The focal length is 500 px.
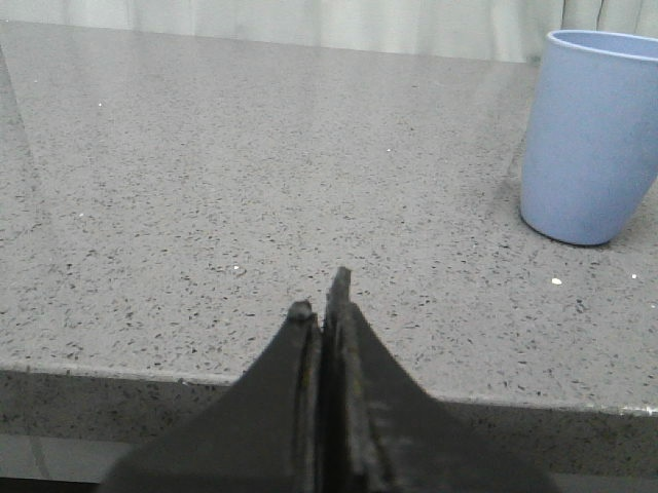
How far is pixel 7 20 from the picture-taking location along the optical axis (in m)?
0.743

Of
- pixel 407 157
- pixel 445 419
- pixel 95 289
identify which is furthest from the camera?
pixel 407 157

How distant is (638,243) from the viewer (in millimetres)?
294

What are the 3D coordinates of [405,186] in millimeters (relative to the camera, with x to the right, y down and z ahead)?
(51, -25, 342)

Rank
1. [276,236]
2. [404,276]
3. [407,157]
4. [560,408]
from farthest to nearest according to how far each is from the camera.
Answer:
[407,157], [276,236], [404,276], [560,408]

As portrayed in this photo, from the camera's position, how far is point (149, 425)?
0.624 ft

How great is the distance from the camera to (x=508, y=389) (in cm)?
18.9

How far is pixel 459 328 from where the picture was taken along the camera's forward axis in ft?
0.714

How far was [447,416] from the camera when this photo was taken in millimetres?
71

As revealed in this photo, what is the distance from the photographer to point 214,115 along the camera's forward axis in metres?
0.441

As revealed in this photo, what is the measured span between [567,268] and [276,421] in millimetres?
239

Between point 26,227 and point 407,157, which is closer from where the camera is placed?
point 26,227

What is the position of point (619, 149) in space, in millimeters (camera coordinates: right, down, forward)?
(141, -36, 247)

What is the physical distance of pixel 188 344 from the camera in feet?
0.649

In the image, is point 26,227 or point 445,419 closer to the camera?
point 445,419

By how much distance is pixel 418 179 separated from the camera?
0.354 metres

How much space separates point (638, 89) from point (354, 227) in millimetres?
152

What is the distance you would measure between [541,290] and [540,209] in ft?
0.197

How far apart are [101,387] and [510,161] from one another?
1.066 ft

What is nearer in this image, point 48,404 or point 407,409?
point 407,409

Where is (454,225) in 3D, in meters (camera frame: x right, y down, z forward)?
(0.074, 0.001, 0.298)

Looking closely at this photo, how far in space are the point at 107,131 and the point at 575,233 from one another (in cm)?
33.4

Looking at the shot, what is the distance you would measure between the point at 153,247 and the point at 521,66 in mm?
635
